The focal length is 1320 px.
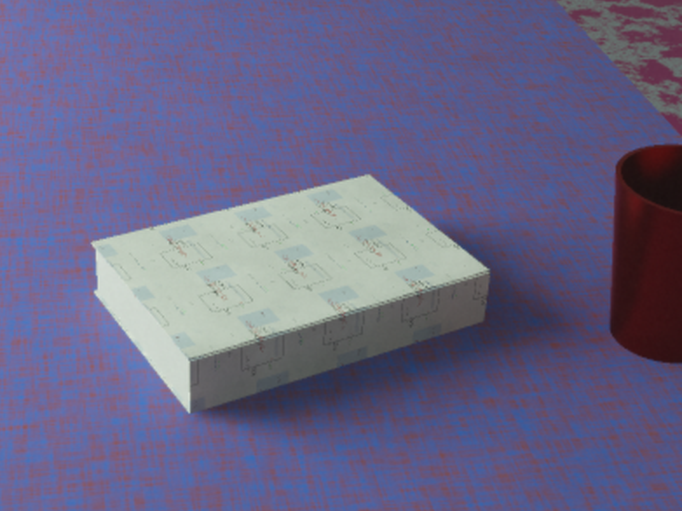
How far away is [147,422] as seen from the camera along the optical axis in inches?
27.33

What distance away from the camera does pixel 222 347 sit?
695mm

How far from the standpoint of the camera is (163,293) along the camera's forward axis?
73.6cm

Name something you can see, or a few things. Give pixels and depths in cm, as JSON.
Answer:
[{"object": "book", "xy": [285, 288], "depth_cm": 74.7}]

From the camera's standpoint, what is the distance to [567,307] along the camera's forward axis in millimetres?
811

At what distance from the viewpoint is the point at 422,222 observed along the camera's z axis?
82.0cm
